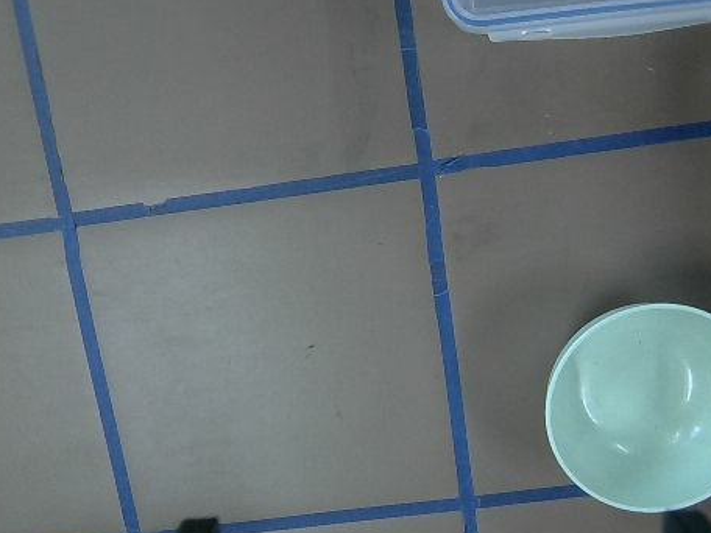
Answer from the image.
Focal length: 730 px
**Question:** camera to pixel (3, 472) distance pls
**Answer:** 540 millimeters

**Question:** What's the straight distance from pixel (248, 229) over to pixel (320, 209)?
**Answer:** 50 millimeters

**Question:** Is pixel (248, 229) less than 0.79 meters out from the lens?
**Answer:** yep

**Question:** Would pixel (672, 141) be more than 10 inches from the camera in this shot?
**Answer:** yep

